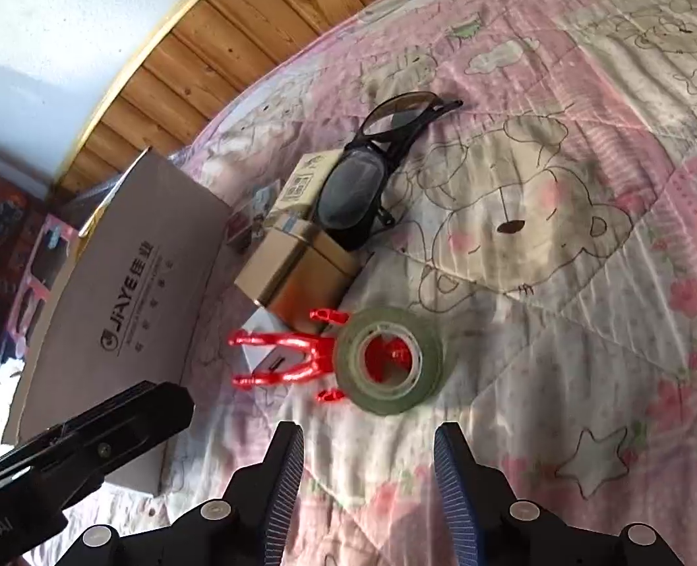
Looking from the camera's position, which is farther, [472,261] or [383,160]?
[383,160]

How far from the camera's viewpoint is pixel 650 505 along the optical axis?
3.55 inches

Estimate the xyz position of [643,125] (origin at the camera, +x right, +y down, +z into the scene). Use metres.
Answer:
(0.155, -0.090, 0.164)

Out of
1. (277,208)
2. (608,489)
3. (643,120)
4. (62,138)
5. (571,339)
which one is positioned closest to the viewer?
(608,489)

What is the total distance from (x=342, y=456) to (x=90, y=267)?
251mm

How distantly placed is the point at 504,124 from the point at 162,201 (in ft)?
1.00

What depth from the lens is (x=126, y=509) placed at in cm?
28.6

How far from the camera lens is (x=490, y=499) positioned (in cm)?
7.8

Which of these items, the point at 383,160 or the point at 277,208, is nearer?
the point at 383,160

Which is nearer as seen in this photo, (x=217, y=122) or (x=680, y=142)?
(x=680, y=142)

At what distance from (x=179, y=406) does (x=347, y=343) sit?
3.18 inches

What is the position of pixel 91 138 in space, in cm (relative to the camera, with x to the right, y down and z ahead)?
(-57.5, -34.1, 74.3)

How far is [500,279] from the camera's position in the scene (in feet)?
0.58

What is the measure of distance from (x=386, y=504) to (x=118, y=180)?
926 millimetres

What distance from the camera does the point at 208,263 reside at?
1.274 ft

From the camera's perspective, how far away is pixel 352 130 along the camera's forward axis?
352 millimetres

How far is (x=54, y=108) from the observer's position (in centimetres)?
66.6

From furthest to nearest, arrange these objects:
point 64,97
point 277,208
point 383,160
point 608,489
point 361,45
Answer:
1. point 64,97
2. point 361,45
3. point 277,208
4. point 383,160
5. point 608,489

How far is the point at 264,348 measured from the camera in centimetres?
23.2

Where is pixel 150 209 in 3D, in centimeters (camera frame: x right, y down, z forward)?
(-18.5, -7.3, 34.7)

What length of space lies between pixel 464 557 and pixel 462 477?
0.02 m

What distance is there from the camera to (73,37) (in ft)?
1.77

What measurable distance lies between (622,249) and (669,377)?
0.06m
